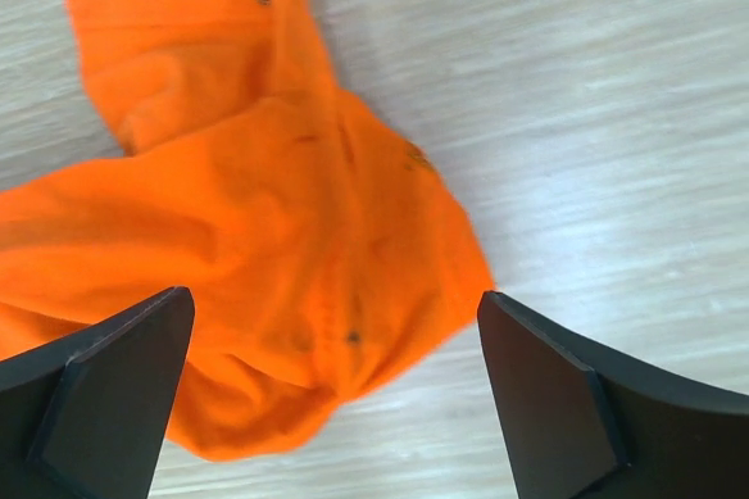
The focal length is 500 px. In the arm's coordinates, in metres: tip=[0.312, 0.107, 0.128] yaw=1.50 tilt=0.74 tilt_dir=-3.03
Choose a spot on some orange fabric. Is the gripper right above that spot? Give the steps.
Orange fabric: at (326, 253)
Where the gripper would land: (366, 249)
Offset right in the picture ≈ -0.019 m
Offset up in the picture ≈ -0.001 m
Picture right, in the arm's axes = (cos(yaw), sin(yaw)) = (cos(1.50), sin(1.50)) = (0.071, 0.997)
Picture up, in the arm's axes = (-sin(yaw), cos(yaw)) = (-0.997, 0.071)
Move = offset right · picture right + offset up · picture up = -0.019 · (0.071, 0.997) + (-0.001) · (-0.997, 0.071) = (0.000, -0.019) m
Goal = tip + move = (0.312, 0.107) + (0.000, -0.019) = (0.312, 0.088) m
Distance to move = √(0.000² + (-0.019)²) = 0.019 m
Lined up (within 0.02 m)? 0.019 < 0.02, so yes
